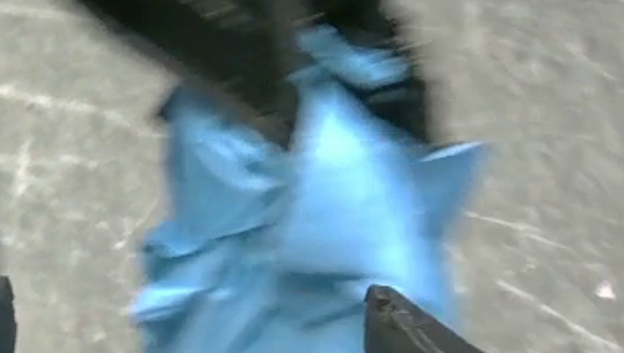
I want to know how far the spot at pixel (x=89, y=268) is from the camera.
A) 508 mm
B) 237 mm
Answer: A)
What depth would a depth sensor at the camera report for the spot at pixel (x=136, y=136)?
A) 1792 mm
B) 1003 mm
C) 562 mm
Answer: C)
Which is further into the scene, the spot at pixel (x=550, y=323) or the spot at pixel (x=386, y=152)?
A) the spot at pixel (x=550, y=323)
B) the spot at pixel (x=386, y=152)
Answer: A)
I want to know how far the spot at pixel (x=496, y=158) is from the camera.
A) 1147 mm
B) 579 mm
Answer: B)
